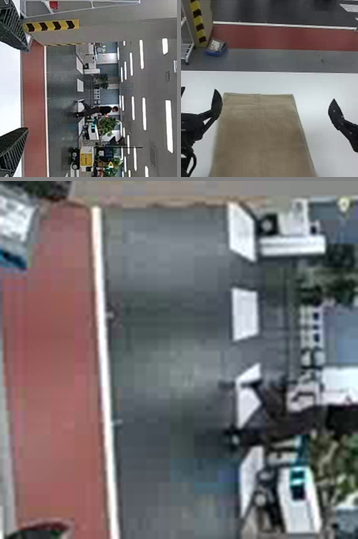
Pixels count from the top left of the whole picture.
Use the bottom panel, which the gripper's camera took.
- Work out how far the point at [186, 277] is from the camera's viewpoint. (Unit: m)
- Estimated at 4.819 metres.
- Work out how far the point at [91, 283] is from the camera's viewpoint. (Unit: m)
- Estimated at 3.081 metres.
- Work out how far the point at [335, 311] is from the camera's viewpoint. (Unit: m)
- Estimated at 12.093 metres.
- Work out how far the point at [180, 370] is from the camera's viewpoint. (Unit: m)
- Estimated at 4.622 metres.
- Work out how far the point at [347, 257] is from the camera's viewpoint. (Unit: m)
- Estimated at 12.078 metres.
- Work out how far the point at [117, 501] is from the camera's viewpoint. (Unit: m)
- Estimated at 3.348 metres.
